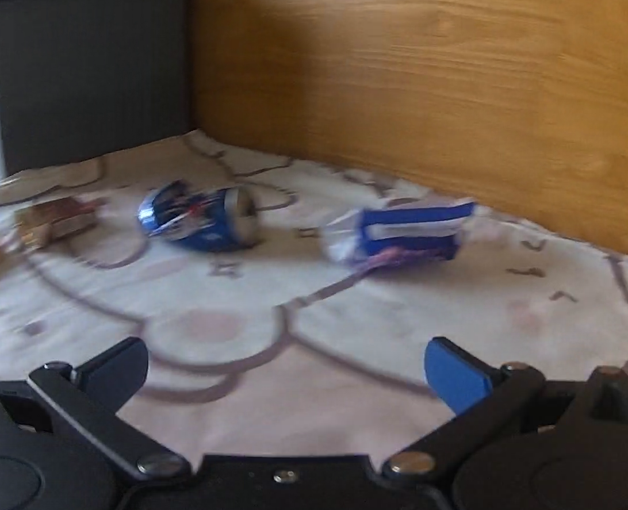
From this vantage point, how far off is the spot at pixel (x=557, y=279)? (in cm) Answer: 33.4 centimetres.
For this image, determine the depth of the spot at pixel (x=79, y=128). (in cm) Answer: 58.4 centimetres.
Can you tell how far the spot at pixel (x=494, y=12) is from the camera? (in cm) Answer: 36.2 centimetres.
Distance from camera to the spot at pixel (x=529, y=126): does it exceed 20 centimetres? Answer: Yes.
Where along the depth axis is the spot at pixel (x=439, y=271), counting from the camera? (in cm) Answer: 35.5 centimetres.
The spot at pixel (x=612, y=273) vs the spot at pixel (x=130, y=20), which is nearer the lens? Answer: The spot at pixel (x=612, y=273).
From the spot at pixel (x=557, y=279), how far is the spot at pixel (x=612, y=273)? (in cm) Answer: 6.5 centimetres.
